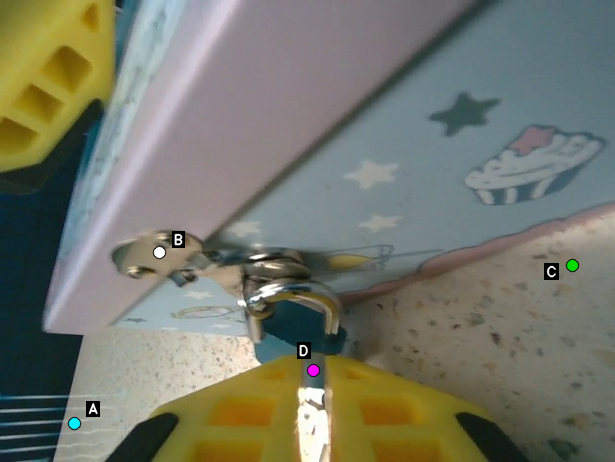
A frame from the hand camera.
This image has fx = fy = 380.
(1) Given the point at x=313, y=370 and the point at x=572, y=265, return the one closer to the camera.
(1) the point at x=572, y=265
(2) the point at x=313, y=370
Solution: 1
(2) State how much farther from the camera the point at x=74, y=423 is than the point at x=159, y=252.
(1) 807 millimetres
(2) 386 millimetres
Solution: 2
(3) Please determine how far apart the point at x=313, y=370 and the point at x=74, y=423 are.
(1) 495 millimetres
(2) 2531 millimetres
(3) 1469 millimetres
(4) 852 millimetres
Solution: 1
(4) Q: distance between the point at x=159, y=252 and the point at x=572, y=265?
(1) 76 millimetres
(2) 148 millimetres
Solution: 1
